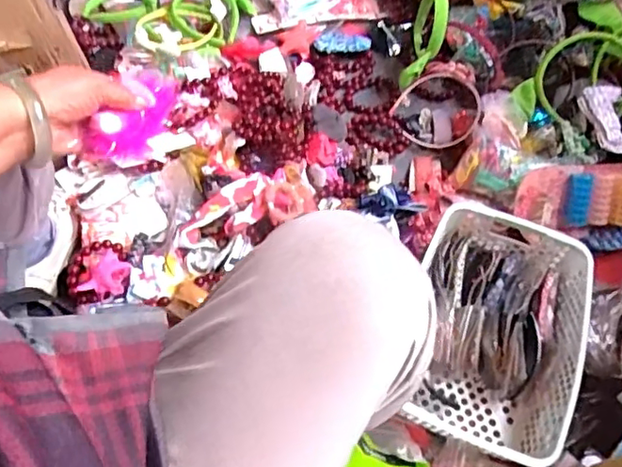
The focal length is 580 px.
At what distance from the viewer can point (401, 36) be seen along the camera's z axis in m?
1.042

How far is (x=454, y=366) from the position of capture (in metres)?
0.771

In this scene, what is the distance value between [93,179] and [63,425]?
2.060 feet

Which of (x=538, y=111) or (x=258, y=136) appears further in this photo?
(x=538, y=111)

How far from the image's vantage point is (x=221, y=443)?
31.9 centimetres

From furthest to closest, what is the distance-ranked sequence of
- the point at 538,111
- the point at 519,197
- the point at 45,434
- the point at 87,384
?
1. the point at 538,111
2. the point at 519,197
3. the point at 87,384
4. the point at 45,434

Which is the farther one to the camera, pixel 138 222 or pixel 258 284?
pixel 138 222

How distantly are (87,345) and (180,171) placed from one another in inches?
21.47

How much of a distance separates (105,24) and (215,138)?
345 millimetres

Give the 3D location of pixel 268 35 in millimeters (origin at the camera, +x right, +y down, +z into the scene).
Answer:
(-77, -352, 1017)

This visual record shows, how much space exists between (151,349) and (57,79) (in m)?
0.248

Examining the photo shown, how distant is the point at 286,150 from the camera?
0.831 metres

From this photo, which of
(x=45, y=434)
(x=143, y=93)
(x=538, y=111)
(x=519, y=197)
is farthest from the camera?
(x=538, y=111)

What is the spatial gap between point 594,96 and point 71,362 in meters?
0.772

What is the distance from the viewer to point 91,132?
49.7 cm

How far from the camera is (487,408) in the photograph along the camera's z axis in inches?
30.14

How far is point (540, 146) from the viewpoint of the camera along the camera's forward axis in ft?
2.789

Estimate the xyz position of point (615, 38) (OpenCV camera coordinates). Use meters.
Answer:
(0.436, -0.282, 0.859)

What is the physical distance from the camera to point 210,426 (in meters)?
0.324

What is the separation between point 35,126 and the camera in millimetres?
448

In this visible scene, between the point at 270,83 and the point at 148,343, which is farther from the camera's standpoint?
the point at 270,83

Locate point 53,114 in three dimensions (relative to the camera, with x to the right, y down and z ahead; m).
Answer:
(-0.205, -0.094, 0.444)

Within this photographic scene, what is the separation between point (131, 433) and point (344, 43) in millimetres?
799
